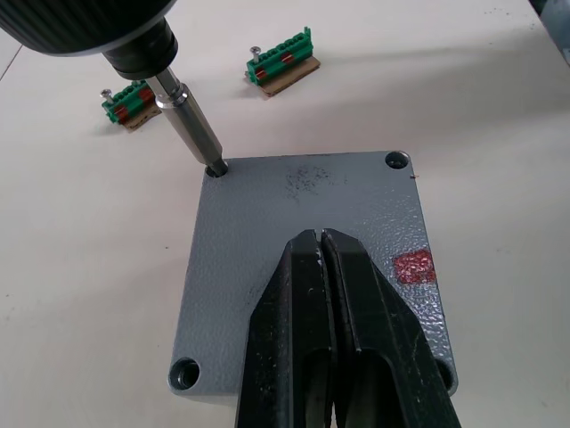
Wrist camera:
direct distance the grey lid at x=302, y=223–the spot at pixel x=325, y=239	13 mm
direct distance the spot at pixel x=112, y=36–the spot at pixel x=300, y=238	63 mm
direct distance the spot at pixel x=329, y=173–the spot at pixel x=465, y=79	156 mm
